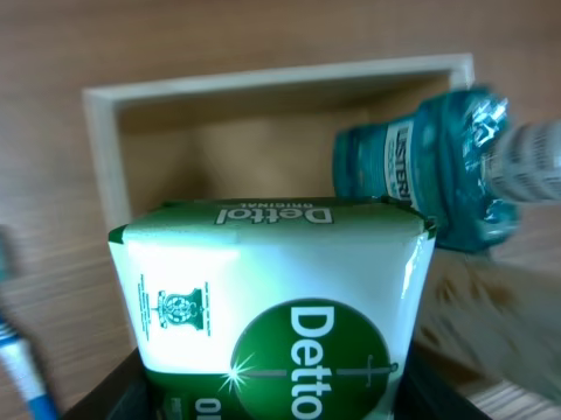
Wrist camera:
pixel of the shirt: not in view
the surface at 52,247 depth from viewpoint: 23.7 cm
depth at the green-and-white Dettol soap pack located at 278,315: 6.5 cm
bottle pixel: 431,169
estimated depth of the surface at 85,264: 24.3 cm
